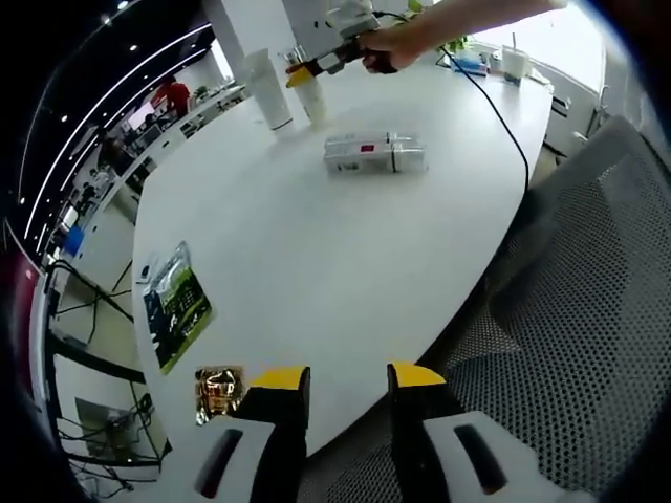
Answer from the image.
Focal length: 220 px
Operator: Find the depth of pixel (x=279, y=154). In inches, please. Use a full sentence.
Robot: Pixel (x=279, y=154) is at a depth of 12.7 inches.
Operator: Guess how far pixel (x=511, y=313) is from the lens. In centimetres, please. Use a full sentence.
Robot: Pixel (x=511, y=313) appears at a camera distance of 13.9 centimetres.
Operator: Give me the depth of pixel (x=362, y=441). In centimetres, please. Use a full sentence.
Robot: The camera sees pixel (x=362, y=441) at a depth of 12.1 centimetres.
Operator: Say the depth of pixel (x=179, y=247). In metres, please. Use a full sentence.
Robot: From where the picture was taken, pixel (x=179, y=247) is about 0.266 metres away.
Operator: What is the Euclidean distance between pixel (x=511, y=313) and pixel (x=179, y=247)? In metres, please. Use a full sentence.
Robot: Between pixel (x=511, y=313) and pixel (x=179, y=247), the distance is 0.409 metres.
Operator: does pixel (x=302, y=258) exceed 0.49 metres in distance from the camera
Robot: No
